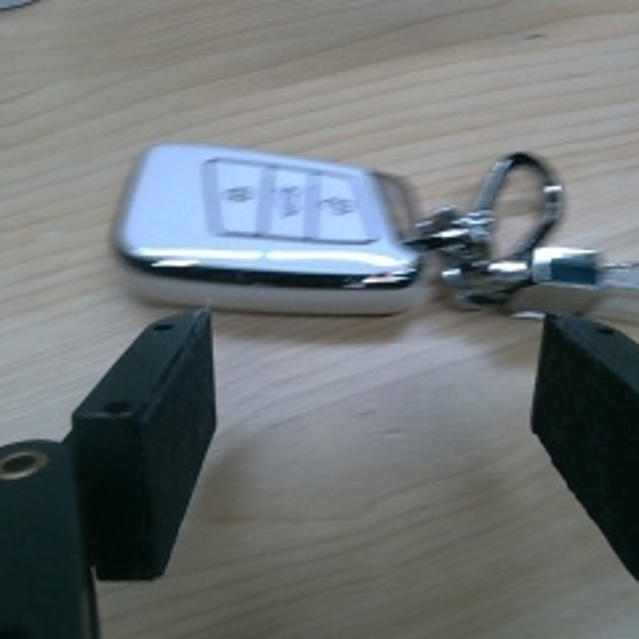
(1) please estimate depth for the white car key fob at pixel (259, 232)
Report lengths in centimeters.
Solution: Depth: 12.2 cm.
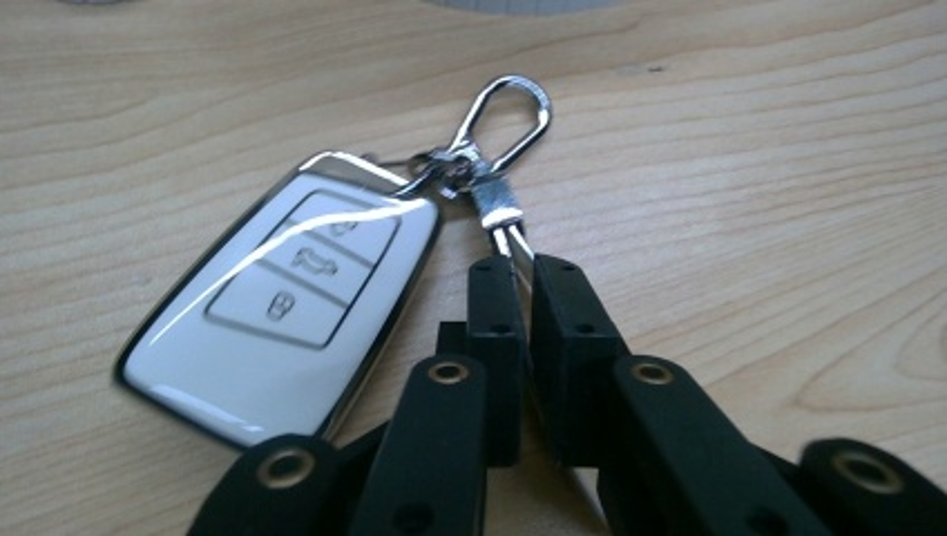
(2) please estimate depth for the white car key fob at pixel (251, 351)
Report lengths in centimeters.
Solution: Depth: 9.4 cm.
